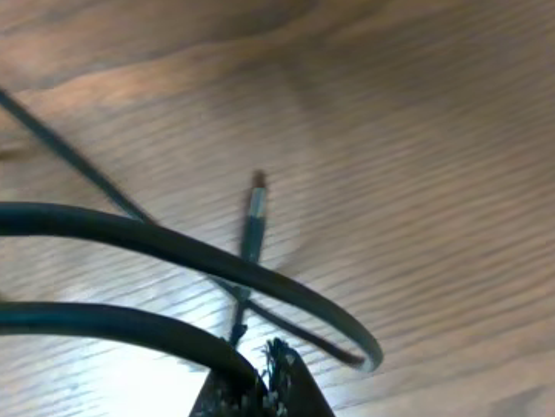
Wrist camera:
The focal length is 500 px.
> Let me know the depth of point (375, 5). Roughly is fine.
Somewhere near 0.22 metres.
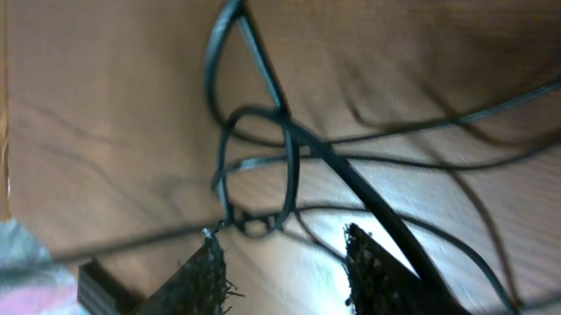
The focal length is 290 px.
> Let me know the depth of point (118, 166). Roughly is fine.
Somewhere near 0.37 metres.
